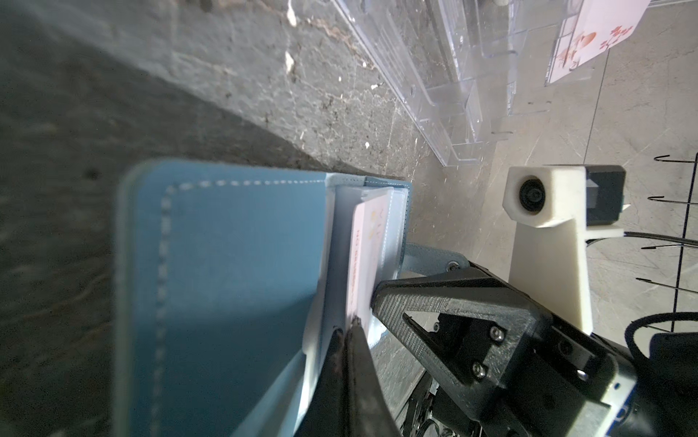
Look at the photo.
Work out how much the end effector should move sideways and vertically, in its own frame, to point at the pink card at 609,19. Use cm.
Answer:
To center the pink card at 609,19 on the tool axis, the gripper moves 17.9 centimeters to the right and 12.0 centimeters up.
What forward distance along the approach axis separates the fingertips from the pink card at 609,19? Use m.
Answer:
0.136 meters along the approach axis.
